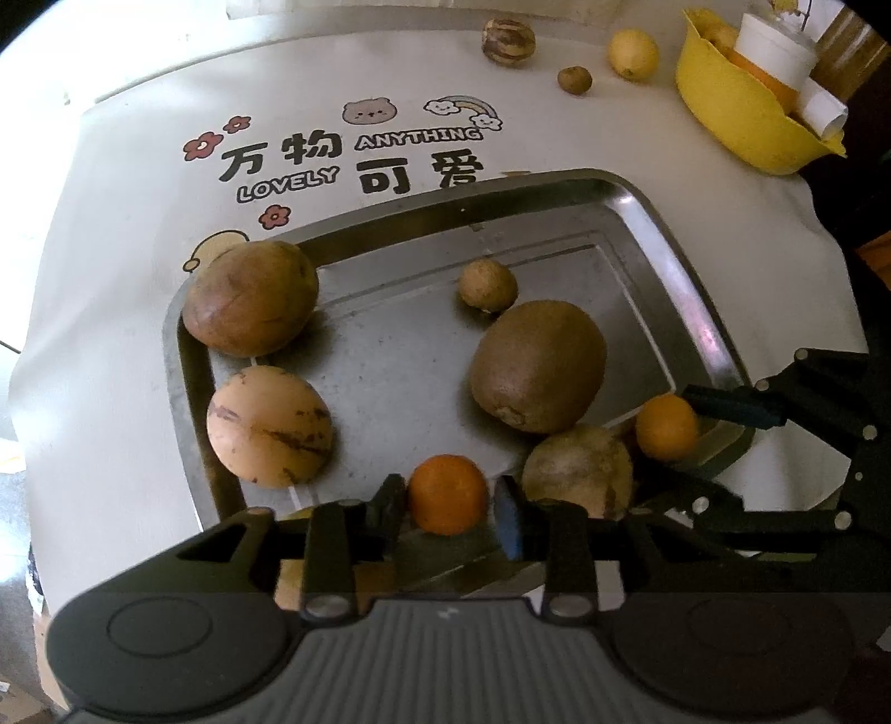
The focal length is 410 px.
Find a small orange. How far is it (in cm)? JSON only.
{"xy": [446, 488], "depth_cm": 14.6}
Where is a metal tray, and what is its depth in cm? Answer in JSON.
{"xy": [388, 343], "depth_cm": 20.1}
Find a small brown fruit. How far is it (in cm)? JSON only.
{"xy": [508, 41], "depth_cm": 24.7}
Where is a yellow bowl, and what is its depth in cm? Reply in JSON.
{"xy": [728, 101], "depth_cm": 23.6}
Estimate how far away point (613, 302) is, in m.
0.23
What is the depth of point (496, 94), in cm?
26.7
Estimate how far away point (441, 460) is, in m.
0.15
